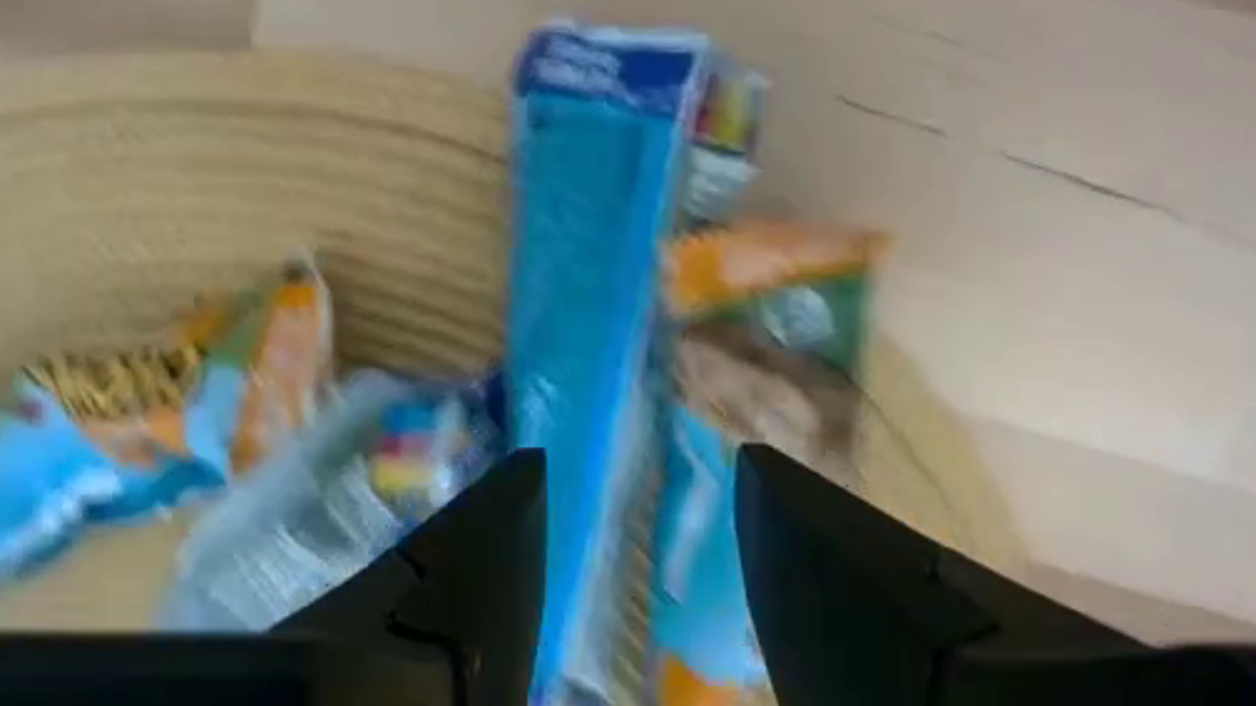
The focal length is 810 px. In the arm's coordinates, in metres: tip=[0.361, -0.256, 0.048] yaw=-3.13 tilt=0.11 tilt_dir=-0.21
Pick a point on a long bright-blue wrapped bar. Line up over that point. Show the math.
Long bright-blue wrapped bar: pixel (588, 316)
Spot straight below the gripper: (651, 413)
Gap right in the picture: about -0.011 m
Gap up in the picture: about 0.017 m
Picture right, in the arm's axes = (cos(yaw), sin(yaw)) = (cos(-3.13), sin(-3.13)) = (-1.000, -0.012)
Picture up, in the arm's axes = (-sin(yaw), cos(yaw)) = (0.012, -1.000)
Move = gap right * picture right + gap up * picture up = -0.011 * (-1.000, -0.012) + 0.017 * (0.012, -1.000) = (0.011, -0.017) m
New position = tip + move = (0.361, -0.256) + (0.011, -0.017) = (0.372, -0.273) m
Distance to move = sqrt(0.011^2 + (-0.017)^2) = 0.02025 m
Lined up before moving (within 0.02 m)? 0.02025 >= 0.02, so no
